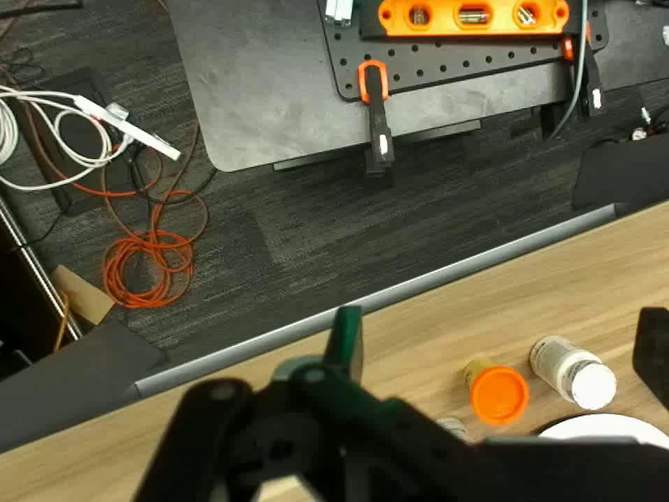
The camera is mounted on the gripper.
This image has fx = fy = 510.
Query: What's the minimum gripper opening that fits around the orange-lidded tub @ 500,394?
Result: Roughly 5.3 cm.
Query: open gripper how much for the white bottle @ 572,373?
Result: That'd be about 4.6 cm.
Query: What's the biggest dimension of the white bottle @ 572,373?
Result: It's about 8.8 cm long.
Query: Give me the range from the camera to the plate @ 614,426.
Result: Around 49.6 cm.
